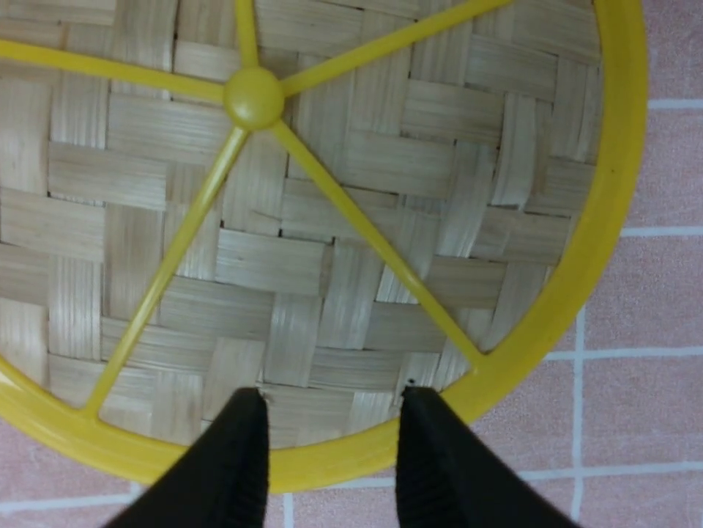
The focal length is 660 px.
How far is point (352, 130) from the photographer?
17.1 centimetres

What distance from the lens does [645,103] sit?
0.19 m

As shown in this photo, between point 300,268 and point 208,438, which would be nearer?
point 208,438

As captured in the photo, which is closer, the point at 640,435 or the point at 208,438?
the point at 208,438

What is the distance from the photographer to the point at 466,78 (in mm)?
175

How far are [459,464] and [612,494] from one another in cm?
16.1

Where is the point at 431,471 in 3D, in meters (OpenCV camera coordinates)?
(0.011, 0.029, 0.093)

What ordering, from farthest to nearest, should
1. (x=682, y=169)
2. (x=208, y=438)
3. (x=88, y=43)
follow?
(x=682, y=169)
(x=88, y=43)
(x=208, y=438)

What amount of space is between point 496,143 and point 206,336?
9.4 centimetres

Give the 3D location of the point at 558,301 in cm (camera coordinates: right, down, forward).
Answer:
(6.0, 1.1, 19.7)

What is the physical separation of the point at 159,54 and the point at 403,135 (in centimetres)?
6.4

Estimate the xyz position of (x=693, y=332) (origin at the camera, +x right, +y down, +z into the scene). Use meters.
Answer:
(0.111, 0.022, 0.221)

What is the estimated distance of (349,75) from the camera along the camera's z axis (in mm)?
168

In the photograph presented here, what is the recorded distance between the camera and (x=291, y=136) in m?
0.17

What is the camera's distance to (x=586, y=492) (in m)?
0.22

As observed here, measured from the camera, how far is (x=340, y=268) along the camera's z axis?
0.18 meters

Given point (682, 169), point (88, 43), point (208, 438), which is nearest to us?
point (208, 438)

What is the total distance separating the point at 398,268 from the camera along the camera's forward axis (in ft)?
0.59

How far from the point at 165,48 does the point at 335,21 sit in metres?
0.04

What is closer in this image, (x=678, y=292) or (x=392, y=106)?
(x=392, y=106)

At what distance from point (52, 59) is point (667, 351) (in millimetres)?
202

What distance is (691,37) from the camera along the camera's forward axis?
0.21m

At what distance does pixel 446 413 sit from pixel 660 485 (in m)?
0.16
